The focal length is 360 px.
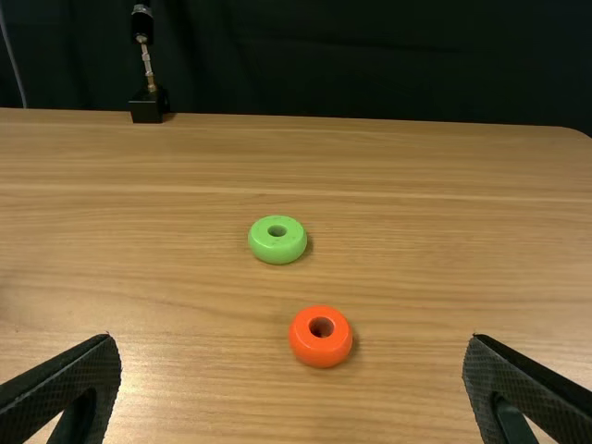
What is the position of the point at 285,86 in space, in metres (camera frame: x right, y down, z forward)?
(-0.009, -0.262, 0.684)

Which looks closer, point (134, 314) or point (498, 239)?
point (134, 314)

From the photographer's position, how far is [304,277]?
1.012 ft

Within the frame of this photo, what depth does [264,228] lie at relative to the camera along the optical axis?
327 mm

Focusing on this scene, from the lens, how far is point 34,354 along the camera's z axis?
24.3cm

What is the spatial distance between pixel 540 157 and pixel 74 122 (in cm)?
69.6

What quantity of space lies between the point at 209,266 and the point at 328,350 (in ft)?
0.442

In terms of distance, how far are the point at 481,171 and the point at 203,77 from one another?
520mm

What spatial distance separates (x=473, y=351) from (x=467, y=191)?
15.00 inches

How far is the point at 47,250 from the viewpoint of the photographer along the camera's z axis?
327mm

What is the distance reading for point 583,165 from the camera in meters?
0.487

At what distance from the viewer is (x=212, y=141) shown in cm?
51.3

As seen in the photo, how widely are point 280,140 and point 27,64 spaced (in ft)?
1.835

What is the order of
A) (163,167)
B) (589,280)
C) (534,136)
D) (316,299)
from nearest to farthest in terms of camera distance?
(316,299), (589,280), (163,167), (534,136)

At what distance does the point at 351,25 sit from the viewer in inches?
24.14

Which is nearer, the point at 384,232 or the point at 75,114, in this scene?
the point at 384,232

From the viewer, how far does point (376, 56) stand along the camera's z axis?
637 mm

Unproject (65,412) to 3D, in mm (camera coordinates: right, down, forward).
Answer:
(-52, 44, 82)

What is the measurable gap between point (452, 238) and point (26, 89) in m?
0.833

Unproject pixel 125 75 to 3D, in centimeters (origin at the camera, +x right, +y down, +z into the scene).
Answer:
(-31.8, -28.7, 68.7)

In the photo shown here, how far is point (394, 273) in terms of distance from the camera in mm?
314

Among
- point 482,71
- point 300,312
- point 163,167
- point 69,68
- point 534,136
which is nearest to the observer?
point 300,312

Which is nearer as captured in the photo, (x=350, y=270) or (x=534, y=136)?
(x=350, y=270)
